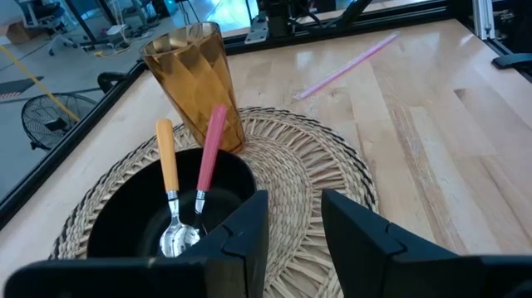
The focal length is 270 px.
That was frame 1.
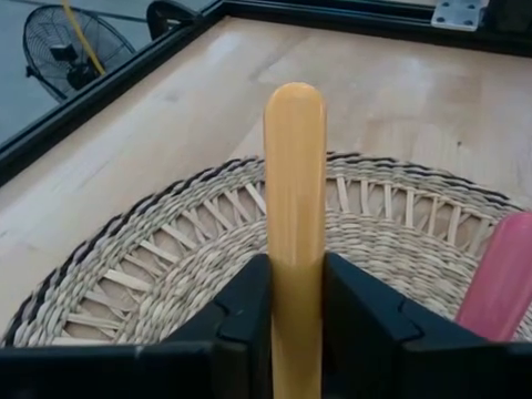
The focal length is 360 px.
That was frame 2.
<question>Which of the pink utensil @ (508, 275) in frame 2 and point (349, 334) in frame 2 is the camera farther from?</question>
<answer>The pink utensil @ (508, 275) in frame 2</answer>
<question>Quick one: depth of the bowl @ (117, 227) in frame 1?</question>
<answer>Roughly 10.6 inches</answer>
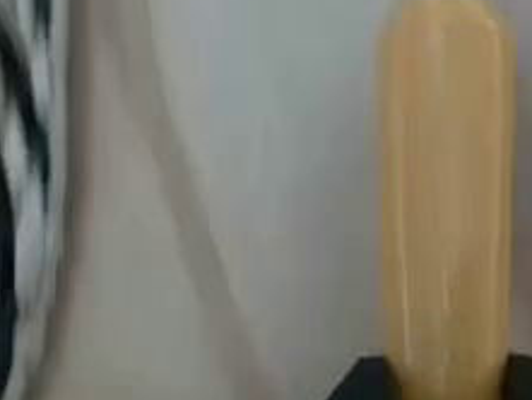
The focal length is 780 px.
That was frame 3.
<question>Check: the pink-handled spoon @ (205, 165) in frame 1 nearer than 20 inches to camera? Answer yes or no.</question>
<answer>Yes</answer>
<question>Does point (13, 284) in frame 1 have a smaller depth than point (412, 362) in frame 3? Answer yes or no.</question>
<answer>Yes</answer>
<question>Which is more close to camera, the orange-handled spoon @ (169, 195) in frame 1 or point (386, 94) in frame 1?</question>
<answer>The orange-handled spoon @ (169, 195) in frame 1</answer>
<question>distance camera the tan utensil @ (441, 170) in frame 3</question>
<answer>Roughly 4.1 inches</answer>
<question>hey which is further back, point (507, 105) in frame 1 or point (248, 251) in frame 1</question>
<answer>Point (507, 105) in frame 1</answer>
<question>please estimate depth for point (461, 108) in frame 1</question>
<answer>Roughly 14.0 inches</answer>
